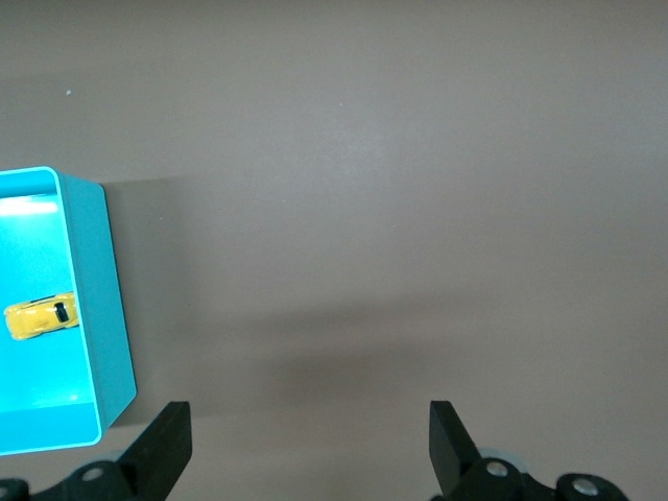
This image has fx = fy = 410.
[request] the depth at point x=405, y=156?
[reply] Somewhere near 0.531 m.
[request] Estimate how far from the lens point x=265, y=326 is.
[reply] About 0.556 m from the camera.
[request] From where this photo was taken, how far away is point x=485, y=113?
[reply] It's about 0.525 m away.
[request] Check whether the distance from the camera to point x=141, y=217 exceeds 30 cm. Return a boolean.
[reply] True
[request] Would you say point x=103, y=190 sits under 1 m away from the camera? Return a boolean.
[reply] True
